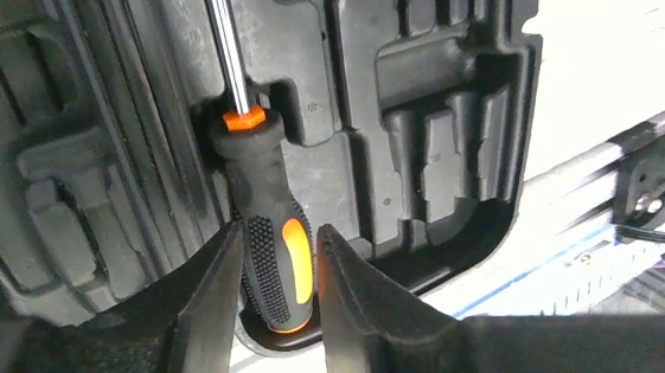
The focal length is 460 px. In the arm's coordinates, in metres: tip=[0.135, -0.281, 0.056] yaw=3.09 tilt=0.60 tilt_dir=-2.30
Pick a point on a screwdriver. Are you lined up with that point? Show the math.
Screwdriver: pixel (279, 270)
Where the gripper would land, going straight down: (257, 208)
Offset right in the image ≈ 0.006 m
Offset up in the image ≈ -0.026 m
Image right, in the arm's axes = (cos(yaw), sin(yaw)) = (cos(3.09), sin(3.09)) = (-0.999, 0.052)
Image up, in the arm's axes = (-sin(yaw), cos(yaw)) = (-0.052, -0.999)
Move = offset right × image right + offset up × image up = 0.006 × (-0.999, 0.052) + (-0.026) × (-0.052, -0.999) = (-0.005, 0.026) m
Goal = tip + move = (0.135, -0.281) + (-0.005, 0.026) = (0.130, -0.255) m
Length of the move = √((-0.005)² + 0.026²) = 0.026 m
Lined up (within 0.02 m)? 0.026 ≥ 0.02, so no
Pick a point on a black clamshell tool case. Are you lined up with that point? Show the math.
Black clamshell tool case: pixel (65, 181)
Where the gripper would land, going straight down: (257, 208)
Offset right in the image ≈ -0.060 m
Offset up in the image ≈ 0.017 m
Image right, in the arm's axes = (cos(yaw), sin(yaw)) = (cos(3.09), sin(3.09)) = (-0.999, 0.052)
Image up, in the arm's axes = (-sin(yaw), cos(yaw)) = (-0.052, -0.999)
Move = offset right × image right + offset up × image up = -0.060 × (-0.999, 0.052) + 0.017 × (-0.052, -0.999) = (0.059, -0.020) m
Goal = tip + move = (0.135, -0.281) + (0.059, -0.020) = (0.194, -0.301) m
Length of the move = √(0.059² + (-0.020)²) = 0.062 m
Lined up (within 0.02 m)? 0.062 ≥ 0.02, so no
